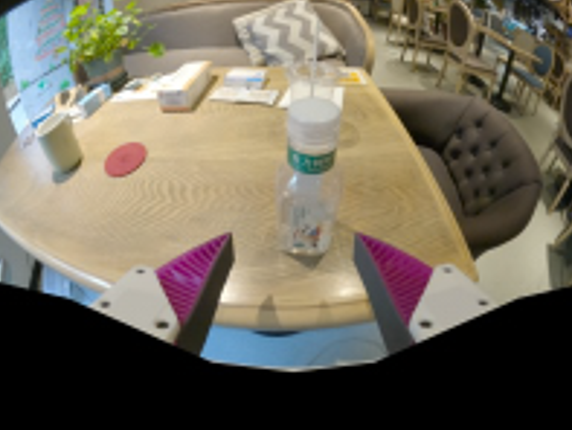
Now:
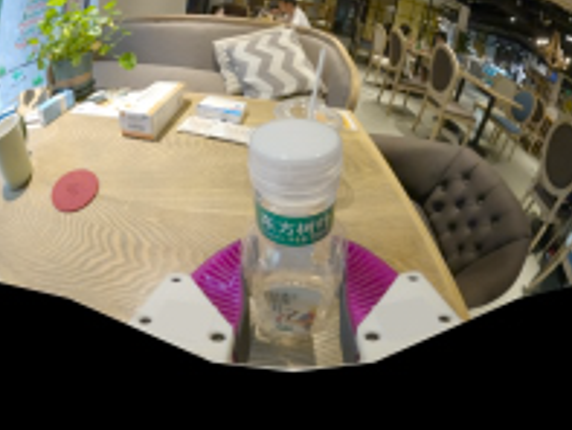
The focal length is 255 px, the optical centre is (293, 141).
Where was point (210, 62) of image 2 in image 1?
[232, 39]
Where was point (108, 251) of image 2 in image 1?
[158, 197]
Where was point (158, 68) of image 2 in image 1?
[183, 51]
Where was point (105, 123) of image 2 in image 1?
[145, 104]
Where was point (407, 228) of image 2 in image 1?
[407, 162]
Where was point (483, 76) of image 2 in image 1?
[504, 31]
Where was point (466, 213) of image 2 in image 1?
[480, 160]
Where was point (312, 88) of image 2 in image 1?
[330, 52]
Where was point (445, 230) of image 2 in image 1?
[463, 177]
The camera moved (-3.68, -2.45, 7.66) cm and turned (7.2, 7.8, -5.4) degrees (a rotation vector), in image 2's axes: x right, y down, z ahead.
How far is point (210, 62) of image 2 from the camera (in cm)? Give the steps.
Match in image 1: (232, 39)
Lens distortion: too large to triangulate
Depth by eye ≈ 139.0 cm
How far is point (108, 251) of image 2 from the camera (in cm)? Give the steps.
Match in image 1: (158, 197)
Lens distortion: too large to triangulate
Depth by eye ≈ 19.8 cm
